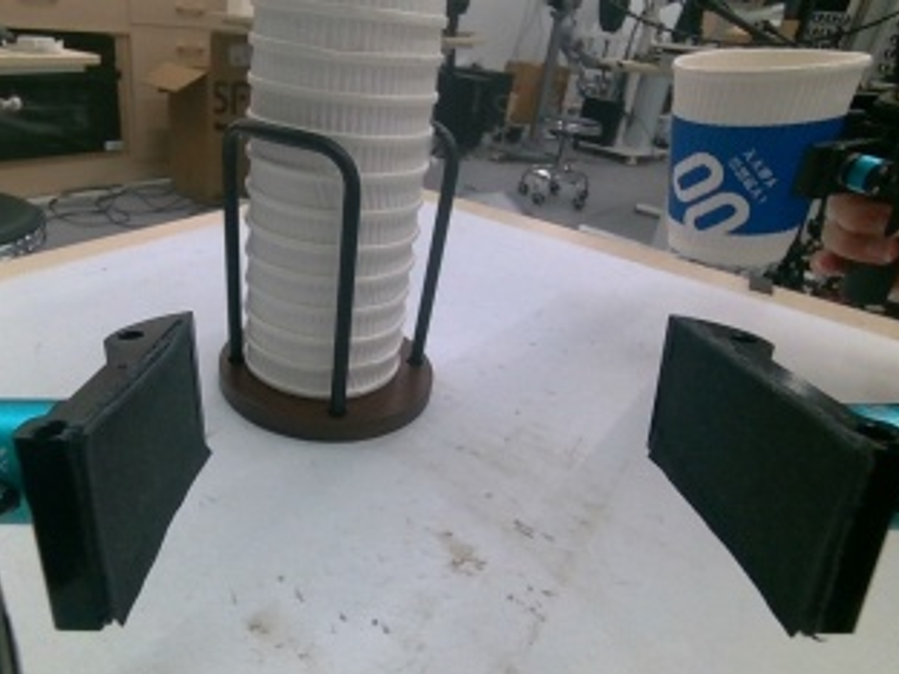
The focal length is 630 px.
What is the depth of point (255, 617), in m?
0.194
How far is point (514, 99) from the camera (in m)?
4.212
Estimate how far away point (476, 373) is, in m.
0.347
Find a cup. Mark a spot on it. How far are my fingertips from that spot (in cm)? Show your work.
Where the fingertips would meet: pixel (429, 380), depth ≈ 11.2 cm
Cup: pixel (759, 96), depth ≈ 26.7 cm
Ahead = object depth - fingertip depth = 26.7 - 11.2 = 15.5 cm
Right of the fingertips ≈ 15.7 cm
Down from the fingertips ≈ -11.3 cm
Distance = √(ahead² + right² + down²) = √(15.5² + 15.7² + (-11.3)²) = 24.8 cm
